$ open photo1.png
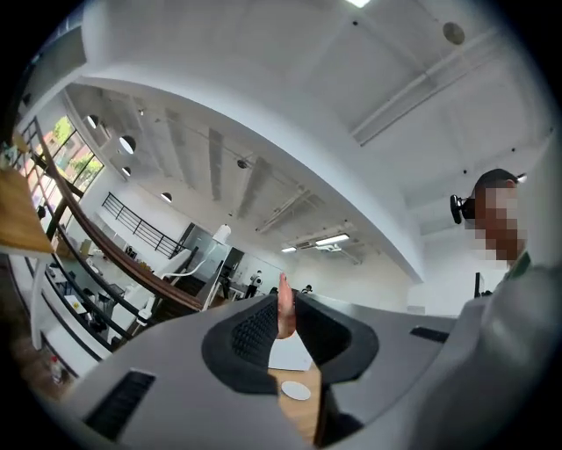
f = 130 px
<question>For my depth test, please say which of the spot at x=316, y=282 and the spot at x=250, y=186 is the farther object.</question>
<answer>spot at x=316, y=282</answer>
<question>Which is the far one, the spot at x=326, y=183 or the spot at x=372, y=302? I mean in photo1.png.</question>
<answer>spot at x=372, y=302</answer>
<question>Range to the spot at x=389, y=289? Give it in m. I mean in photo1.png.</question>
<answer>2.67</answer>
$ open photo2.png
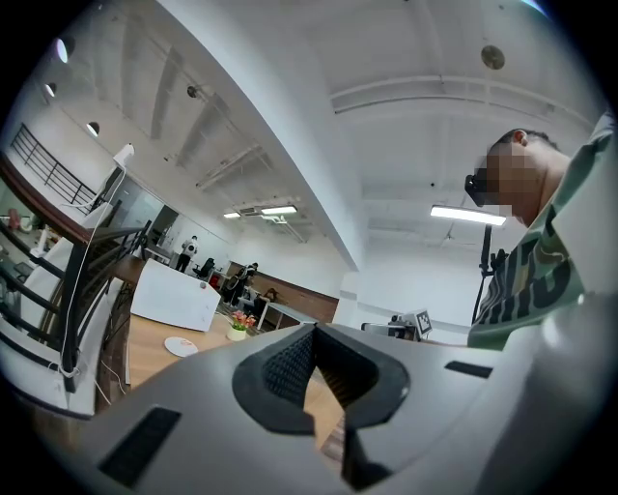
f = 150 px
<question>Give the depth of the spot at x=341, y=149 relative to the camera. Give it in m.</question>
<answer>1.79</answer>
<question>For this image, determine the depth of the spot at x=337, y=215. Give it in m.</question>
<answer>1.90</answer>
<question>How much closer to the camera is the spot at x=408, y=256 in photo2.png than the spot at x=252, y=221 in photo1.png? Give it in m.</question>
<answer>3.29</answer>
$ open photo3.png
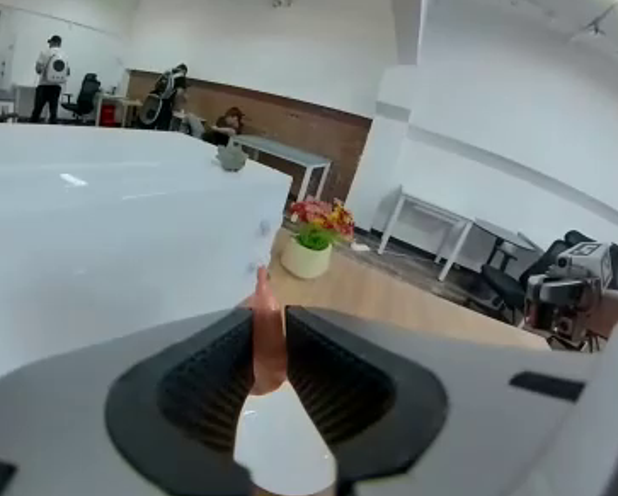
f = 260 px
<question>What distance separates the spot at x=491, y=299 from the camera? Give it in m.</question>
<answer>2.69</answer>
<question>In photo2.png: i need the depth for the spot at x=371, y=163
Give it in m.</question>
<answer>2.08</answer>
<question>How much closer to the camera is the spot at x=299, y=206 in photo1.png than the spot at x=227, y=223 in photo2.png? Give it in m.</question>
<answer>2.12</answer>
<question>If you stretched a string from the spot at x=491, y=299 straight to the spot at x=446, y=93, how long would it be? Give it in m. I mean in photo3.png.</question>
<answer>2.35</answer>
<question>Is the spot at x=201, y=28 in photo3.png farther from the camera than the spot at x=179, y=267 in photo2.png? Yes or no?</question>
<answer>no</answer>
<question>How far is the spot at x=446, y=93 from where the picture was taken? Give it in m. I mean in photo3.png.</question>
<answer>2.50</answer>
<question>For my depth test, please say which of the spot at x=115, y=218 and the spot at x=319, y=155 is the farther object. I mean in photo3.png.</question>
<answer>spot at x=319, y=155</answer>
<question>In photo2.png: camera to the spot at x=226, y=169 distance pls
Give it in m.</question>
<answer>3.26</answer>
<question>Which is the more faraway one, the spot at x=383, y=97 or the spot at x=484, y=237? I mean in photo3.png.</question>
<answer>spot at x=484, y=237</answer>
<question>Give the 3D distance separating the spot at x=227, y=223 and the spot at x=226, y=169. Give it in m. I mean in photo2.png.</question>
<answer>3.18</answer>
